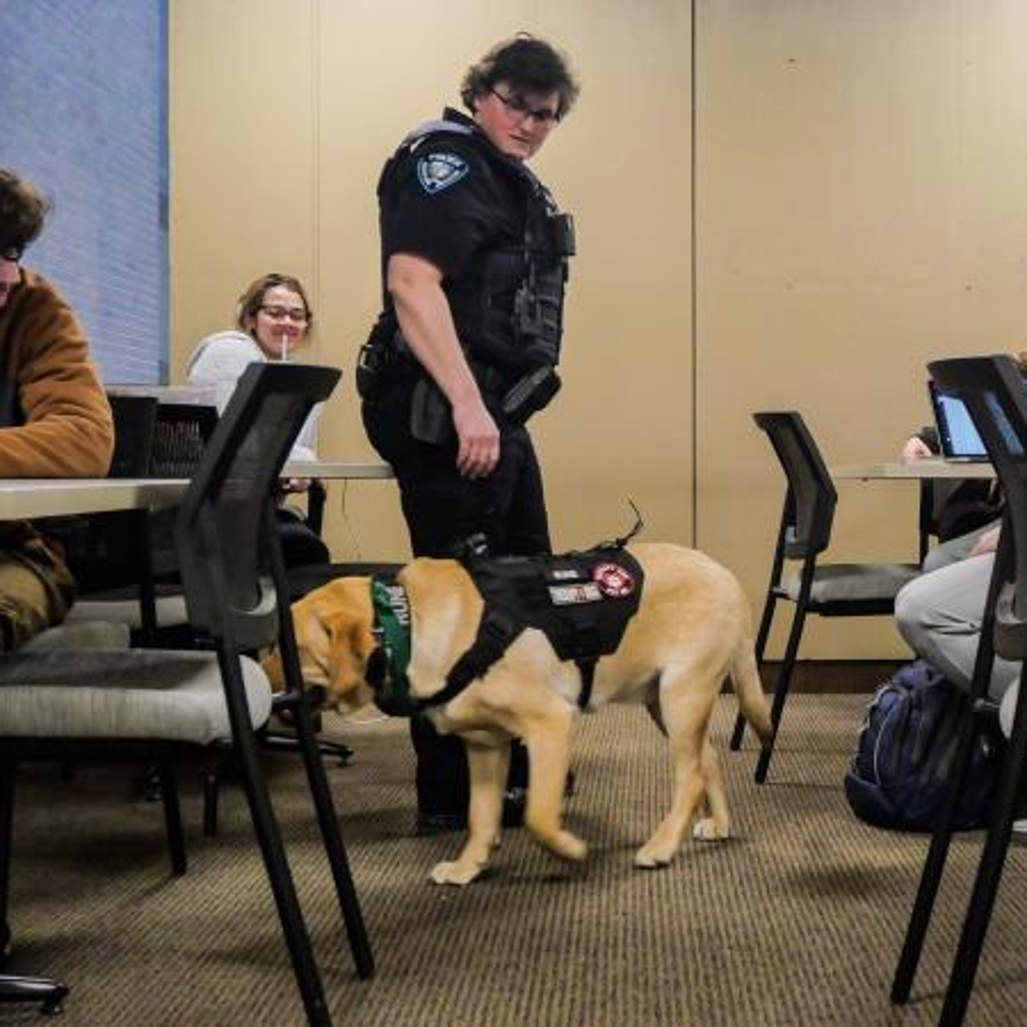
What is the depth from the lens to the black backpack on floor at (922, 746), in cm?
271.7
